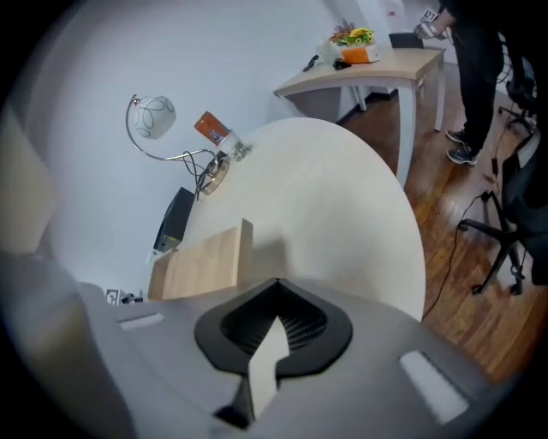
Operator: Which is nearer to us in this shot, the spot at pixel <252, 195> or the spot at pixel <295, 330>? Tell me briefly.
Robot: It looks like the spot at pixel <295, 330> is nearer.
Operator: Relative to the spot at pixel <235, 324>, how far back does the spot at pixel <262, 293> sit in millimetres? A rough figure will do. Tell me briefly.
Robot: Looks like 26 mm.
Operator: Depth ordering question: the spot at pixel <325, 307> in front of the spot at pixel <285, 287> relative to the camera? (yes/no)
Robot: yes
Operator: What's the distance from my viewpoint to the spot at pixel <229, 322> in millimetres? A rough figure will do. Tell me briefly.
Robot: Estimated at 55 mm.
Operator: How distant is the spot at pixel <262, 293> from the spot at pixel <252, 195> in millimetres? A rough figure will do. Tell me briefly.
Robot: roughly 201 mm
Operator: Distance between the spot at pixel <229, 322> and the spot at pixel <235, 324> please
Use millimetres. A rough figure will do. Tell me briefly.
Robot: Looks like 7 mm.
